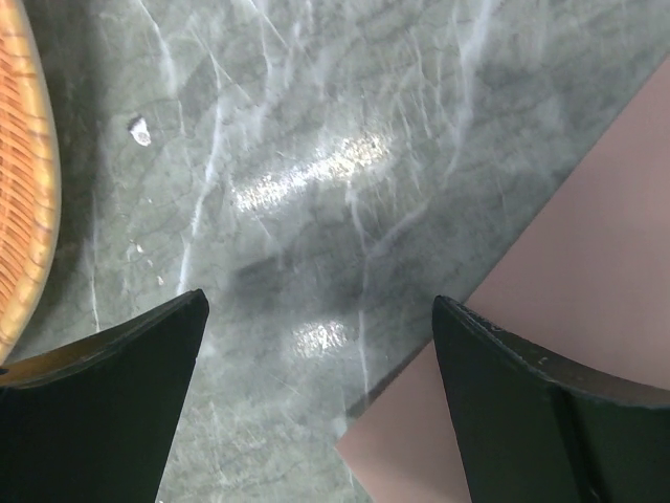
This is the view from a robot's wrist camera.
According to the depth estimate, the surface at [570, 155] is 132 mm from the camera.
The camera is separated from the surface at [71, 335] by 194 mm.
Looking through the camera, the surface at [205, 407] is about 187 mm away.
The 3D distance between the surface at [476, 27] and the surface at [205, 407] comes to 186 mm.
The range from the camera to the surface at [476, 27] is 129 mm.
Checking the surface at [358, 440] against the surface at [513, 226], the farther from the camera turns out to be the surface at [358, 440].
